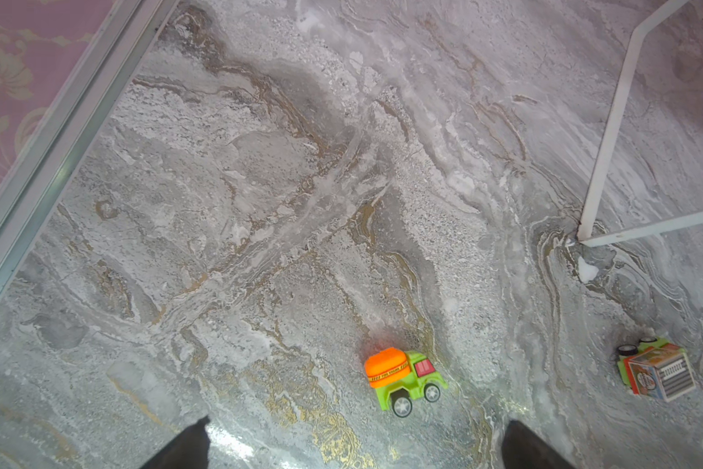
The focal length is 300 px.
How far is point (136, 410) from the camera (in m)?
0.200
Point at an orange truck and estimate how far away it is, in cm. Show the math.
Location: (402, 374)
Opposite edges: (376, 392), (431, 364)
Size in the image = √((431 - 376)² + (392 - 364)²) = 62 px
Actual size ≈ 4.1 cm
Depth = focal length · actual size / size in the image = 300 · 4.1 / 62 = 19.8 cm
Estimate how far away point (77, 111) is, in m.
0.211
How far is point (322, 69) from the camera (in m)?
0.237
